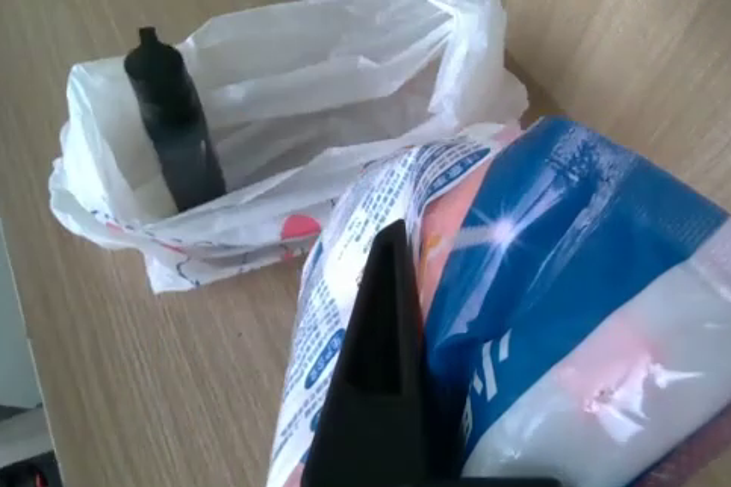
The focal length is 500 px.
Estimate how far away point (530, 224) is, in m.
0.075
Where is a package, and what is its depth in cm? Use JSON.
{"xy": [339, 80], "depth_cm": 43.4}
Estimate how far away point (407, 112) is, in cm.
42.4
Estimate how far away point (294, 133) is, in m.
0.420
